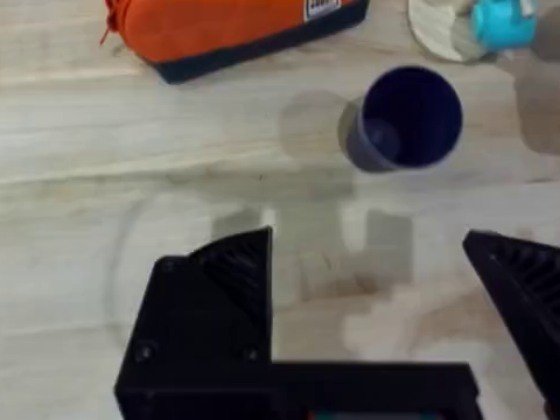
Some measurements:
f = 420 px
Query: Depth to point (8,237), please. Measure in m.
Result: 0.390 m
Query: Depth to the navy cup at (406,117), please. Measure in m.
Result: 0.383 m
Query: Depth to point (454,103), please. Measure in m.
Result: 0.320 m
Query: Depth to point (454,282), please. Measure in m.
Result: 0.413 m
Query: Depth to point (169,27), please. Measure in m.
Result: 0.346 m
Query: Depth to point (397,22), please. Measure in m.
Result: 0.427 m
